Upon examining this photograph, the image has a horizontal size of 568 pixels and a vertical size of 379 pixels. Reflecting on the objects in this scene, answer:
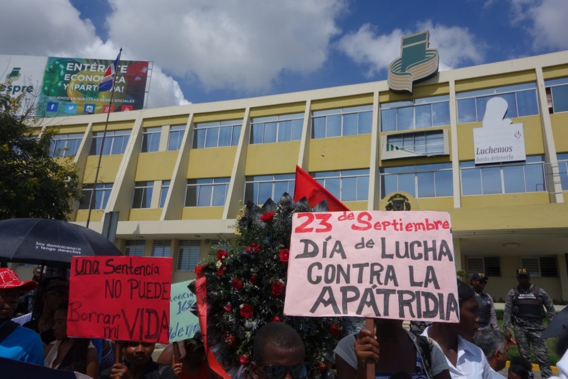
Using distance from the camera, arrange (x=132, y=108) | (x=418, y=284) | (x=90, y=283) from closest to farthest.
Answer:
(x=418, y=284), (x=90, y=283), (x=132, y=108)

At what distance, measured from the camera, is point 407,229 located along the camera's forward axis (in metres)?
2.62

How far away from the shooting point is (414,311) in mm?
2424

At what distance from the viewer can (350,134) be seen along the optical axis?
836 inches

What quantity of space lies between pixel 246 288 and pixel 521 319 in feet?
19.7

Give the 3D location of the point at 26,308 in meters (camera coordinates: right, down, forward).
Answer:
(-3.72, 1.72, 6.33)

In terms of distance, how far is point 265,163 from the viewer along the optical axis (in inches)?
882

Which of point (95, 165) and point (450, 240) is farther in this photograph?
point (95, 165)

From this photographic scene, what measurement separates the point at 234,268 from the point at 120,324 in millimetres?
927

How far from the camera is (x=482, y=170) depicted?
18406mm

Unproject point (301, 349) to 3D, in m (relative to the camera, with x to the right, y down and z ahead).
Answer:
(0.10, 0.89, 2.43)

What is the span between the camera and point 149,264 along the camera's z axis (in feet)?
10.1

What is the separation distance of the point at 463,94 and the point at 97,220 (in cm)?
1989

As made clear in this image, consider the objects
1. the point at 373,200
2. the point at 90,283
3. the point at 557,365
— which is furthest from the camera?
the point at 373,200

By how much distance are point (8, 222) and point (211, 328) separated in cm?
308

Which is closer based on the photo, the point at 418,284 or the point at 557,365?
the point at 557,365

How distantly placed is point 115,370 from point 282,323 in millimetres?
1040

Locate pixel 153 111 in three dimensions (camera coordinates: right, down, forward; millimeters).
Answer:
(-7583, -4524, 25375)

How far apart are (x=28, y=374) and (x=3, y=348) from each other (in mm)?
423

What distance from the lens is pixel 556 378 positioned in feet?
6.67

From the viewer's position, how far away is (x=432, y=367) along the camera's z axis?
8.16 feet

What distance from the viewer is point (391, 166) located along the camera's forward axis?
65.9 ft

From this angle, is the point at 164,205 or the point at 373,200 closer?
the point at 373,200
